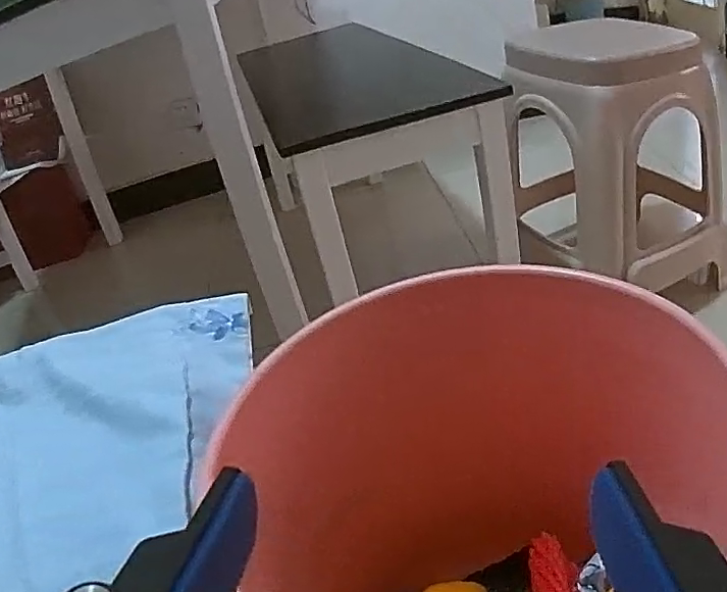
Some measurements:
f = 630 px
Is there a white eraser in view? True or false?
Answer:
False
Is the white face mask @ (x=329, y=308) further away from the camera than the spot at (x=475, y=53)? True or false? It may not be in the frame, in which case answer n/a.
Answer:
n/a
What's the straight distance from the spot at (x=43, y=90) over to the spot at (x=165, y=490)? Use centimetres. A rough figure will do. Tell me briefly.
Answer:
Somewhere around 169 cm.
Which one is closer to the lens, the spot at (x=579, y=370) or the spot at (x=509, y=33), in this image? Tell me briefly.
Answer:
The spot at (x=579, y=370) is closest.
Where in the image can you see a pink bucket? It may not be in the frame, in which case answer n/a.
Answer:
(x=484, y=440)
